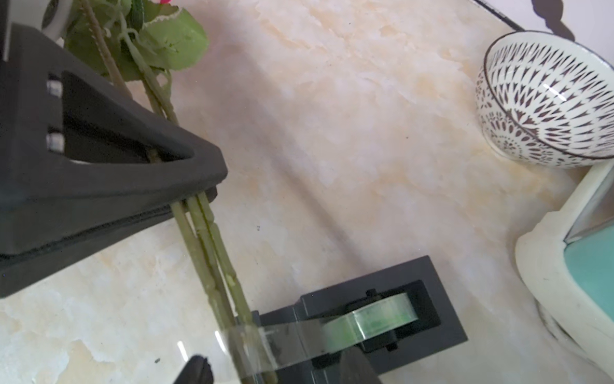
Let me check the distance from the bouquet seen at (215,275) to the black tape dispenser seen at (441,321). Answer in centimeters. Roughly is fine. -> 13 centimetres
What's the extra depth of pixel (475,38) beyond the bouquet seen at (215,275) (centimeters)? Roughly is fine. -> 26 centimetres
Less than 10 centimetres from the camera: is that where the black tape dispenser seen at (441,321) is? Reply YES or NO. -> NO
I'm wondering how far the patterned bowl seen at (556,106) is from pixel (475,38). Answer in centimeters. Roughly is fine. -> 11 centimetres
